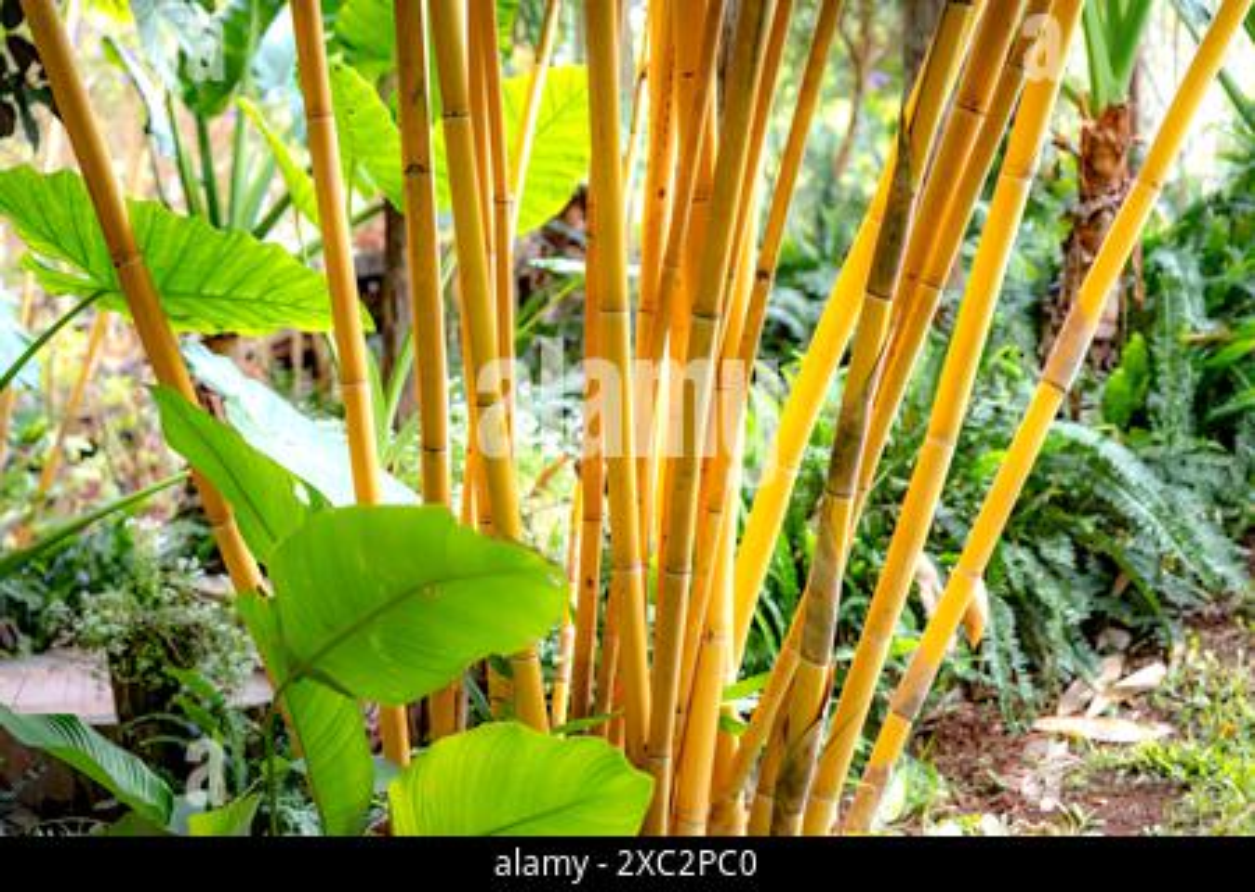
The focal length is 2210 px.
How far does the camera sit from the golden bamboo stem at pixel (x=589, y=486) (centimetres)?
~313 cm

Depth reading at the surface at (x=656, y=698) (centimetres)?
~295 cm

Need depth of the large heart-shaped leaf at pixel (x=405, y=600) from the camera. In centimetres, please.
~275 cm

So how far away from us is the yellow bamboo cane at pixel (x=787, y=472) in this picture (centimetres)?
~311 cm

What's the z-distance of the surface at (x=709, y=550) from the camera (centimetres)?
~303 cm

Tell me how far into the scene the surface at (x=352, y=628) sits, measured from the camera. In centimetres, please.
~278 cm

